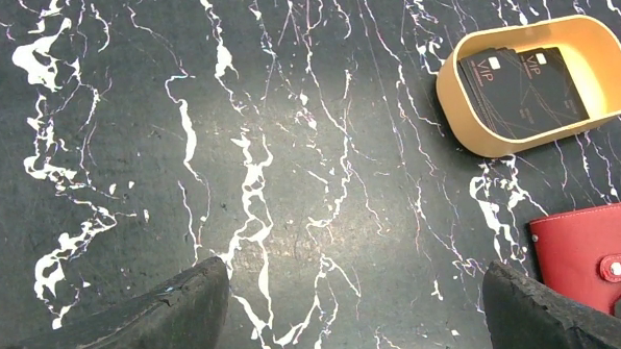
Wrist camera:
What is the distance that the fingertips are from the gold tray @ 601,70? Answer in a sentence.
Answer:
The separation between the fingertips and the gold tray measures 407 mm.
What is the separation between the fingertips and the card holder @ 586,241? Answer in a sentence.
Answer:
The straight-line distance between the gripper tips and the card holder @ 586,241 is 288 mm.
